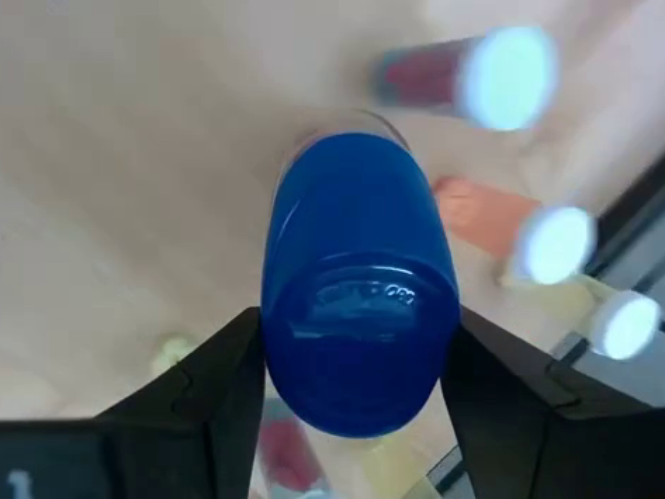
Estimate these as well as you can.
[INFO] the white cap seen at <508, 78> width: 27 millimetres
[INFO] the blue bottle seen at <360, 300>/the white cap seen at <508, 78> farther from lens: the white cap
